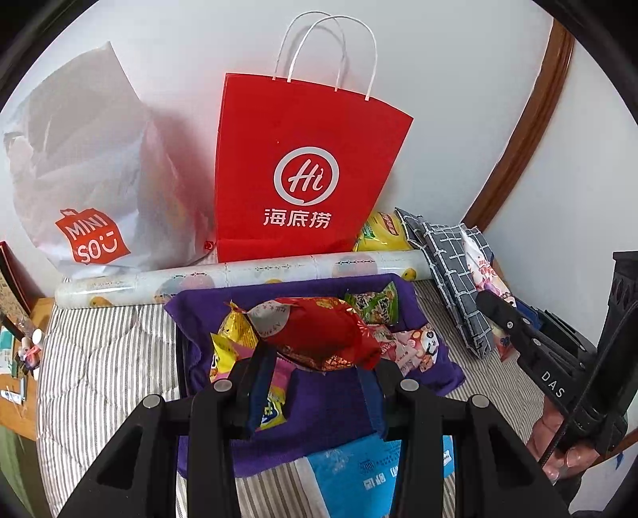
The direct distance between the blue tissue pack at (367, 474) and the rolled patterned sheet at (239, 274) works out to 267 mm.
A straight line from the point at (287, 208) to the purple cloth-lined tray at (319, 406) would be 251 mm long.
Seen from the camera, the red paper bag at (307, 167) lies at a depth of 280 mm.
